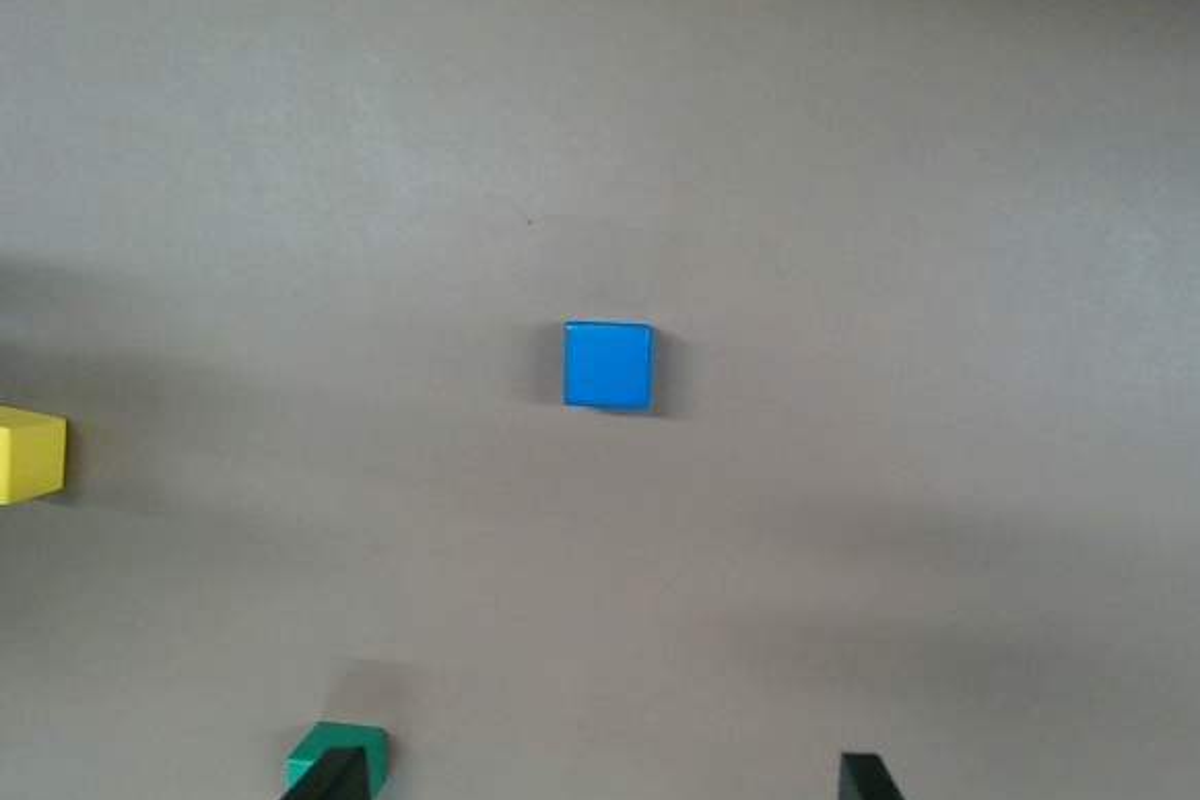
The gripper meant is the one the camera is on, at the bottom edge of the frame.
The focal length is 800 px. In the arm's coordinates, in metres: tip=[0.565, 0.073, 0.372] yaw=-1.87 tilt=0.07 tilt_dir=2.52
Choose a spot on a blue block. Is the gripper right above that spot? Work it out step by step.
Blue block: at (607, 355)
Where the gripper would land: (655, 468)
Gap right in the picture ≈ -0.027 m
Gap up in the picture ≈ 0.077 m
Picture right, in the arm's axes = (cos(yaw), sin(yaw)) = (cos(-1.87), sin(-1.87)) = (-0.295, -0.956)
Picture up, in the arm's axes = (-sin(yaw), cos(yaw)) = (0.956, -0.295)
Move = gap right × picture right + gap up × picture up = -0.027 × (-0.295, -0.956) + 0.077 × (0.956, -0.295) = (0.082, 0.003) m
Goal = tip + move = (0.565, 0.073) + (0.082, 0.003) = (0.647, 0.076) m
Distance to move = √(0.082² + 0.003²) = 0.082 m
Lined up (within 0.02 m)? 0.082 ≥ 0.02, so no
